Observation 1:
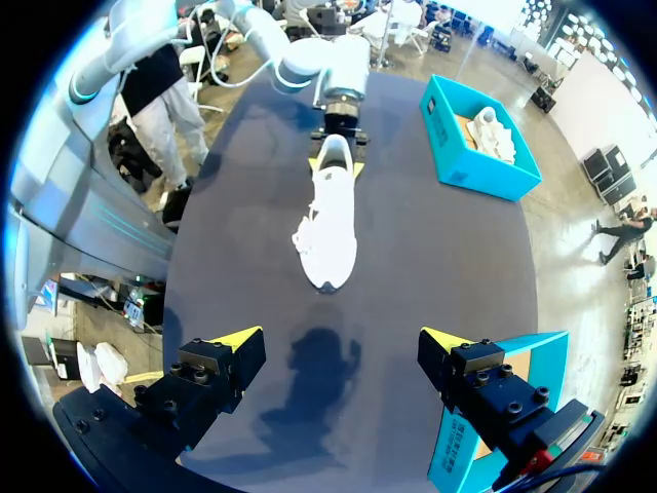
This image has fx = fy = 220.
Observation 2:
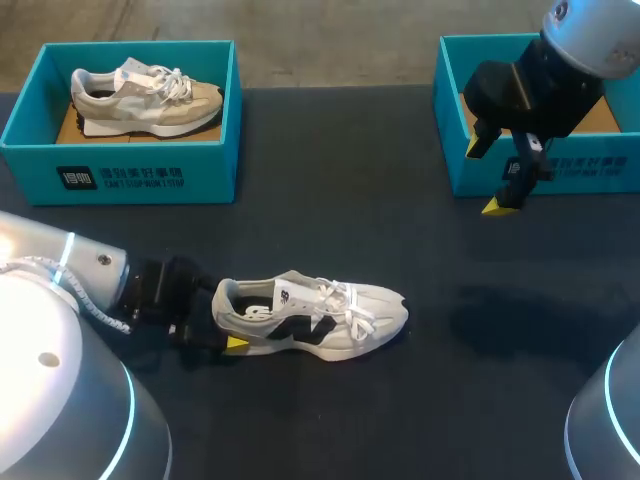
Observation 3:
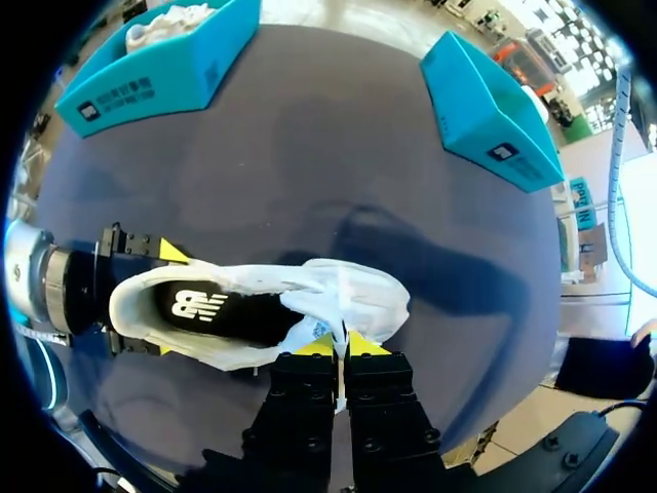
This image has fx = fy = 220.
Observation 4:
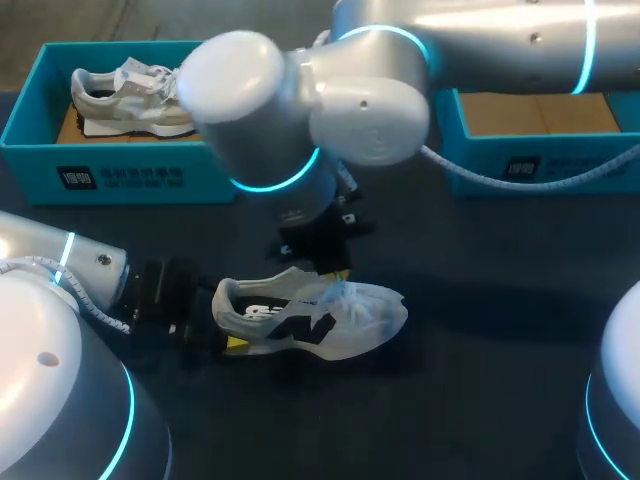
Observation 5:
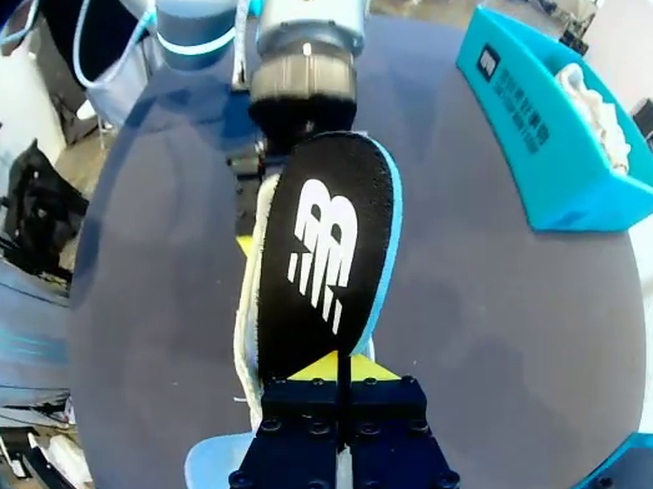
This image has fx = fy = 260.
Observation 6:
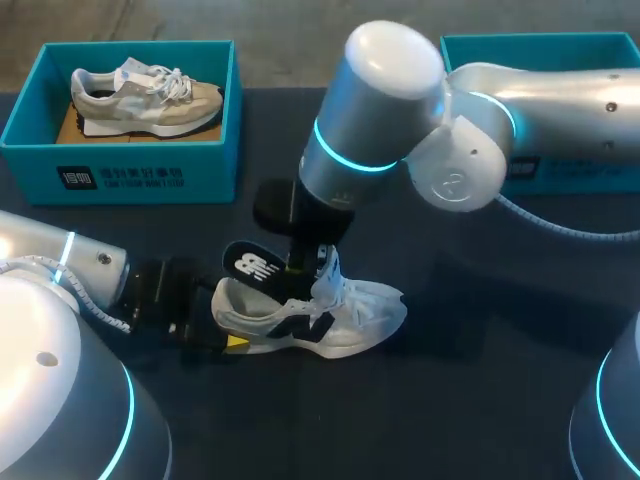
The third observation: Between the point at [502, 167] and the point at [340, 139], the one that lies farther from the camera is the point at [502, 167].
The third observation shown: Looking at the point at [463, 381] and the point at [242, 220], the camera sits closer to the point at [242, 220].
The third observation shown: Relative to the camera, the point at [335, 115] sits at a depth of 0.278 meters.
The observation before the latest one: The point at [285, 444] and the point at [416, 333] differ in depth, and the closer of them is the point at [285, 444].
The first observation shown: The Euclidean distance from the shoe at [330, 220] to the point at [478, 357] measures 0.319 meters.
